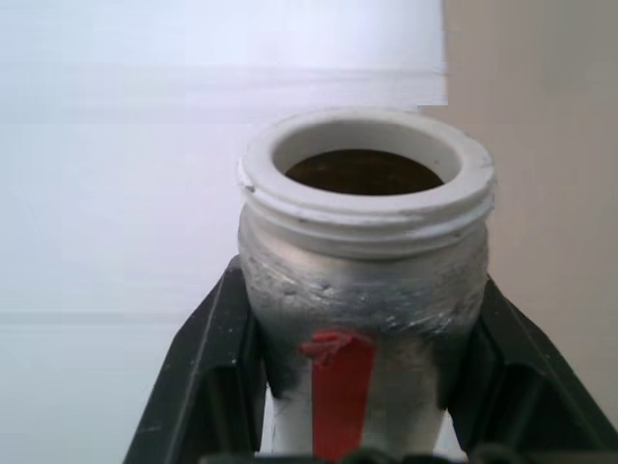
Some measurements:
[request] How much more remote from the camera is the point at (346, 71) than the point at (307, 150)? No need to be exact. Reply in plain English.
[reply] Roughly 0.55 m farther from the camera.
[request] Say the depth of the point at (199, 321). No need to be exact. Reply in plain English.
[reply] Roughly 0.07 m.
[request] Range to the point at (420, 269)? No need to be exact. Reply in plain English.
[reply] That's 0.06 m.
[request] What's the 3D distance the point at (306, 390) to the point at (420, 269)? No need to be exact. Reply in plain English.
[reply] Straight line: 0.03 m.
[request] Find the distance between the point at (438, 255) and the camera. No need to be exact. Reply in plain English.
[reply] Somewhere near 0.06 m.
[request] I need to know: is the point at (253, 143) over 0.087 m from the camera? Write 1 for yes and 0 for no.
[reply] 0
[request] How far does the point at (306, 390) lie from the point of view of this shot? No need to be exact. Reply in plain English.
[reply] I'd estimate 0.07 m.
